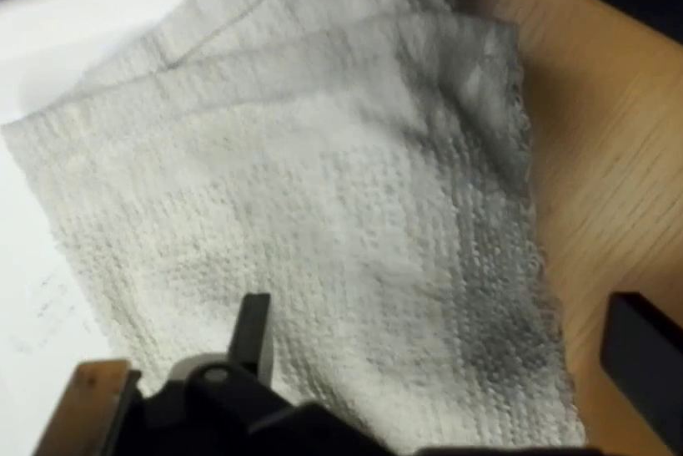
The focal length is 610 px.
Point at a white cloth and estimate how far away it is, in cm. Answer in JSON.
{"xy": [283, 156], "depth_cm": 21.8}
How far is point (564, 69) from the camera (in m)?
0.334
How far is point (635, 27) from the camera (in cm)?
31.9
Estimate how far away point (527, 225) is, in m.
0.211
